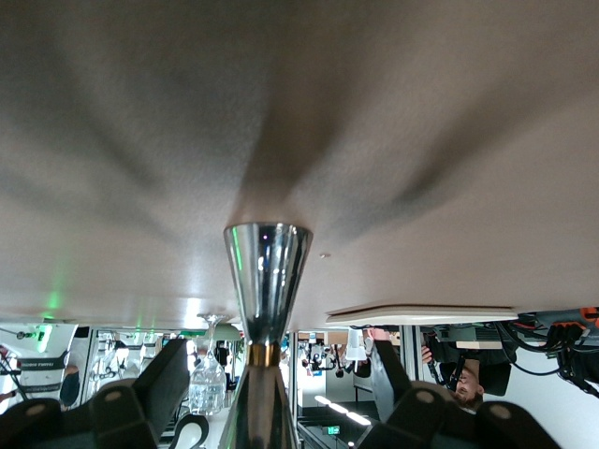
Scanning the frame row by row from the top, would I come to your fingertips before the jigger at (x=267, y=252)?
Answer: no
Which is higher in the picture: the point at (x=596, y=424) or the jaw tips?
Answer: the jaw tips
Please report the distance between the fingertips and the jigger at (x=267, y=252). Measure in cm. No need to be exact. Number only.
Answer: 5
